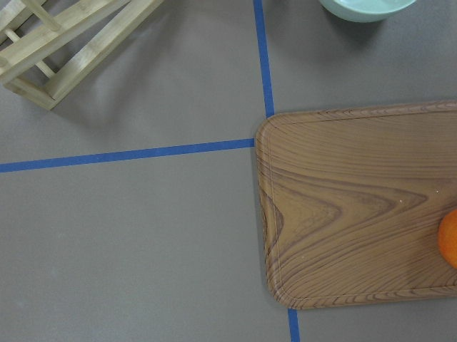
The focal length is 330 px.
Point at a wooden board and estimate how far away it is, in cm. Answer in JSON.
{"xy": [358, 183], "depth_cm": 36.7}
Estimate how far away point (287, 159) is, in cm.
37.1
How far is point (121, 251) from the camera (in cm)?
37.9
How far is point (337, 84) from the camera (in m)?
0.389
